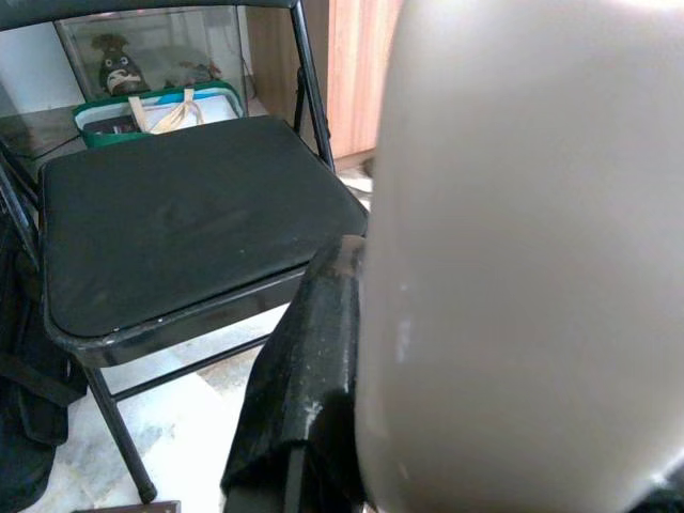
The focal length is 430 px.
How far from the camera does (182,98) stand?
109.6cm

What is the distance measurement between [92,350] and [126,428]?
0.334 metres

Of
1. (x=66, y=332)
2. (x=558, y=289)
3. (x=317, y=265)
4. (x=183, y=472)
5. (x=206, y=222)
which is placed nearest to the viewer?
(x=558, y=289)

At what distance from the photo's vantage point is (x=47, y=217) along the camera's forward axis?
20.49 inches

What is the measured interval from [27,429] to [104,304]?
1.299 ft

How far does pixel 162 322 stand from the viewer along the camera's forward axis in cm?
42.8

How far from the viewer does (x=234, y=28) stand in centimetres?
126.0

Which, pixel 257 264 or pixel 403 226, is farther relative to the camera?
pixel 257 264

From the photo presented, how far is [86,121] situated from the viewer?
3.428 feet

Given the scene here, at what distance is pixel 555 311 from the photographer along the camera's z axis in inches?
2.19

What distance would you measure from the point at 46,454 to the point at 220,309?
1.677 ft

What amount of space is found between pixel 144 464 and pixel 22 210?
1.468 ft

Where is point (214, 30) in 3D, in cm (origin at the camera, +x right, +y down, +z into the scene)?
(-37.1, -63.1, 124.3)

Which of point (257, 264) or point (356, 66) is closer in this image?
point (257, 264)

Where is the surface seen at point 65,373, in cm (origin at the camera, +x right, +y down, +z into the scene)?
(-50.4, 22.5, 78.3)

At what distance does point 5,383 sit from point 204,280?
1.350 ft

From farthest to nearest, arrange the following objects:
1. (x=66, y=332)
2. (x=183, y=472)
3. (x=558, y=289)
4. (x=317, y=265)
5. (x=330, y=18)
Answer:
(x=330, y=18), (x=183, y=472), (x=66, y=332), (x=317, y=265), (x=558, y=289)

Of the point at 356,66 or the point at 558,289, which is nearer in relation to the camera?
the point at 558,289

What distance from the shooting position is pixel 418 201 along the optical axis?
59 mm

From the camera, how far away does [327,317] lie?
0.066m

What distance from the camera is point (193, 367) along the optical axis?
2.136ft

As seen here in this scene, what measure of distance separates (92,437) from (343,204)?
0.588 m

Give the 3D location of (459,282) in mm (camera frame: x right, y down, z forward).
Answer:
(16, 4, 58)
